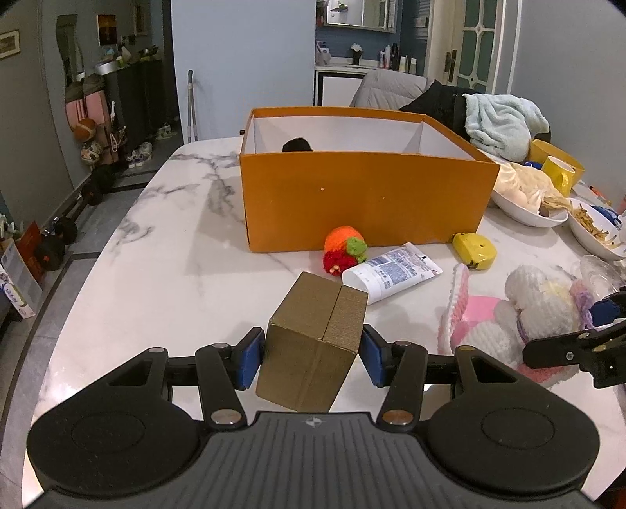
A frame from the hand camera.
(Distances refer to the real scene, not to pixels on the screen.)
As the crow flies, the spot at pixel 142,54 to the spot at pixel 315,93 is 99.0 in.
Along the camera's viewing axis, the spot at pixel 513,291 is 6.5 in out.
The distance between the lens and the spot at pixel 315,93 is 69.1 in.
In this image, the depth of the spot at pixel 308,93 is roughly 67.8 in.
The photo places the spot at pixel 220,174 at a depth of 18.9 in.
